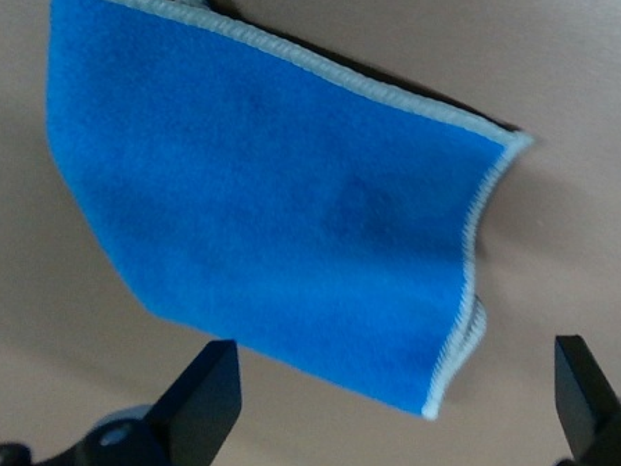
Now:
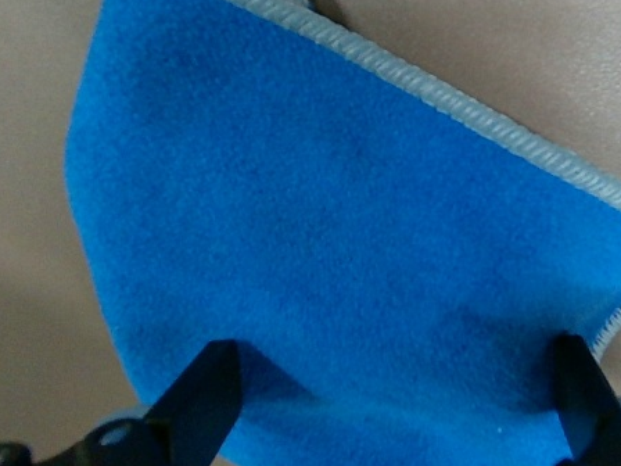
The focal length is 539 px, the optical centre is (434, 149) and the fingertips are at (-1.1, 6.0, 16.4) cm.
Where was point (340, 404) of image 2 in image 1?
[276, 284]
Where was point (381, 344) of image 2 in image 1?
[293, 237]
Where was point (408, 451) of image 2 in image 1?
[334, 311]
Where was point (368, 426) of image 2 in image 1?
[301, 297]
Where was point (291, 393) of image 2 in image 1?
[242, 282]
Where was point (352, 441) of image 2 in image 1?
[294, 309]
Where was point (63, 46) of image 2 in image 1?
[25, 48]
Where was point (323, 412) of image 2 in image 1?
[267, 292]
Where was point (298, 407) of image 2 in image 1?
[250, 291]
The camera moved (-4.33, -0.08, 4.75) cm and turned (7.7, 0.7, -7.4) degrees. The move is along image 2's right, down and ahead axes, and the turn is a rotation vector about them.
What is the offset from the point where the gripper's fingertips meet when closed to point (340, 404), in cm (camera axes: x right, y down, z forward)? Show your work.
Same point in image 1: (276, 284)
Lens distortion: small
Without the rotation = (276, 284) rotated by (-7.7, -0.7, 7.4) degrees = (240, 341)
Parallax in x = 240 − 340 = -100 px
Pixels from centre = 240 − 434 = -194 px
Depth = (focal length × move right − pixels from centre × move ahead) / parallax = (539 × (-4.33) − (-194) × 4.75) / (-100) = (-2333.87 − (-921.5)) / (-100) = -1412.37 / (-100) = 14.1 cm
Right of the camera = (x − centre x) × depth / focal length = (340 − 434) × 14.1 / 539 = -2.5 cm
Down from the camera = (y − centre y) × depth / focal length = (404 − 149) × 14.1 / 539 = 6.7 cm
From the fingertips = (right, down, depth) − fingertips = (-2.5, 6.7, 14.1) − (-1.1, 6.0, 16.4) = (-1.4, 0.7, -2.3) cm
Is that point where the fingertips would close? yes
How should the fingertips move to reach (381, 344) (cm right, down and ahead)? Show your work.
Same point in image 1: (293, 237)
Lens distortion: small
Without the rotation = (293, 237) rotated by (-7.7, -0.7, 7.4) degrees = (266, 293)
Parallax in x = 266 − 381 = -115 px
Pixels from centre = 266 − 434 = -168 px
Depth = (focal length × move right − pixels from centre × move ahead) / parallax = (539 × (-4.33) − (-168) × 4.75) / (-115) = (-2333.87 − (-798)) / (-115) = -1535.87 / (-115) = 13.4 cm
Right of the camera = (x − centre x) × depth / focal length = (381 − 434) × 13.4 / 539 = -1.3 cm
Down from the camera = (y − centre y) × depth / focal length = (344 − 149) × 13.4 / 539 = 4.8 cm
From the fingertips = (right, down, depth) − fingertips = (-1.3, 4.8, 13.4) − (-1.1, 6.0, 16.4) = (-0.2, -1.2, -3.0) cm
Is that point where the fingertips would close? maybe
